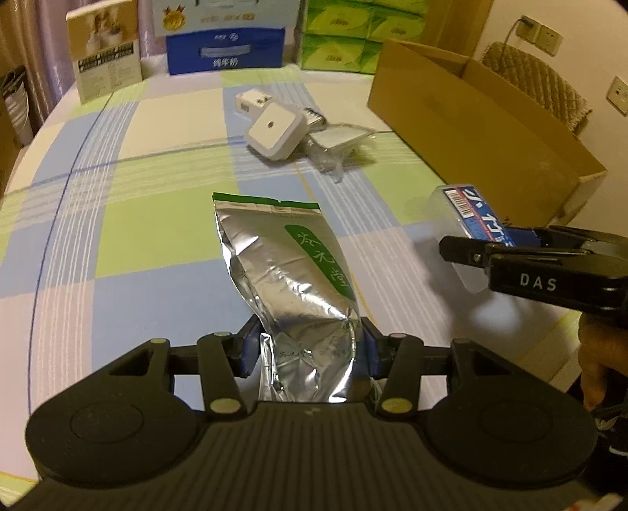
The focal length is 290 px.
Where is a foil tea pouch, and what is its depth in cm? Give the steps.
Pixel: (282, 254)
Edges: (250, 306), (350, 280)
Size in pixels = sqrt((350 - 250)^2 + (306 - 280)^2) = 103 px
Actual size: about 4.9 cm
Depth = focal length * actual size / size in pixels = 290 * 4.9 / 103 = 13.8 cm
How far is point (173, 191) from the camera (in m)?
0.27
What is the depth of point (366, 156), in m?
0.35
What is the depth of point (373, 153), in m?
0.36
